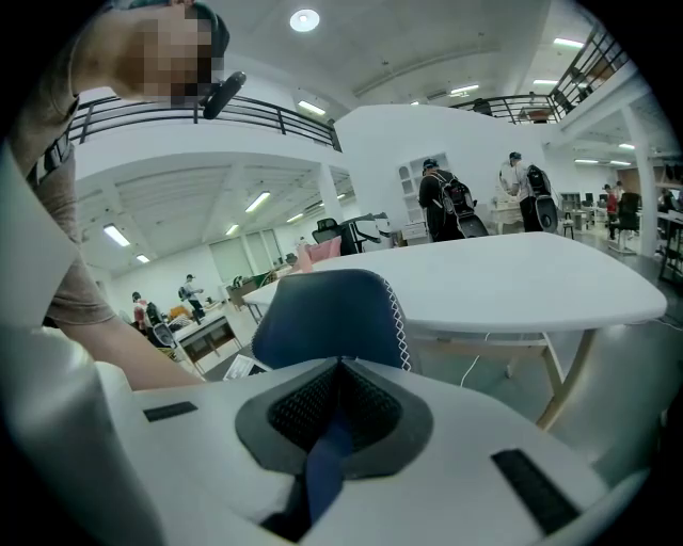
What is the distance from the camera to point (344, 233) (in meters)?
2.525

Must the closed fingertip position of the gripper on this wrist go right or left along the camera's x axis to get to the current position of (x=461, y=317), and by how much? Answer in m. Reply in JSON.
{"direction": "right", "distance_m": 0.168}

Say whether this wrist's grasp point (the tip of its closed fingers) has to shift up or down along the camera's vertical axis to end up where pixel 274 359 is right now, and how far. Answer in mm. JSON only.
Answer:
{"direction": "down", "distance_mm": 133}

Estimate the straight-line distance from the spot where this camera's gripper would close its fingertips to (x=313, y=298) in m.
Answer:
0.164

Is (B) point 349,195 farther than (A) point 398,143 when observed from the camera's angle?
Yes

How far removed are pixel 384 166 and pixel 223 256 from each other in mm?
5393

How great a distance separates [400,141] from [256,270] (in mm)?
5449

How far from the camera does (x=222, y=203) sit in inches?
112.16

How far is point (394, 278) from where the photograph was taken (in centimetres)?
39.1

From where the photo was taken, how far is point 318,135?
9.892ft

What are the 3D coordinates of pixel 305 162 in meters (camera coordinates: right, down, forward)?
(-0.638, -2.150, 2.564)

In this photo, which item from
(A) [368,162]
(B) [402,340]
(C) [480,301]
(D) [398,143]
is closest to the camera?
(B) [402,340]

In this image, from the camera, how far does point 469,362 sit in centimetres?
77.1

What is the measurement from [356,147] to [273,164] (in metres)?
1.968

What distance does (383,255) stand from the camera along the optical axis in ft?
2.261

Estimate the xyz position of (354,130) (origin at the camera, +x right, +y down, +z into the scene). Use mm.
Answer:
(336, -3389, 2899)

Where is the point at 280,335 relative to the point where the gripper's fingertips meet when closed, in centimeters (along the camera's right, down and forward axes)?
(-12.1, 6.9, 21.4)

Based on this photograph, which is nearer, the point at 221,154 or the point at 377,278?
the point at 377,278

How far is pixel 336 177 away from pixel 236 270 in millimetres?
4469

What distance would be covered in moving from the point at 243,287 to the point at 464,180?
5663 millimetres

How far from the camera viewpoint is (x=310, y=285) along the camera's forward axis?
0.276m

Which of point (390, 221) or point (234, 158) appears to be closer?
point (234, 158)

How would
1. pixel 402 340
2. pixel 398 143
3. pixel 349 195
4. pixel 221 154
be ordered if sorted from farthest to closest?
pixel 349 195
pixel 398 143
pixel 221 154
pixel 402 340

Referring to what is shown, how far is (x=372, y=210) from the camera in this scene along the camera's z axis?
339.0 centimetres

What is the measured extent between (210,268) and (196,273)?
1.622ft

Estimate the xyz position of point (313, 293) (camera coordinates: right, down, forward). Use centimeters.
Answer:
(-4.5, 2.6, 26.5)

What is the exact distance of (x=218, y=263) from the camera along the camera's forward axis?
4.574 meters
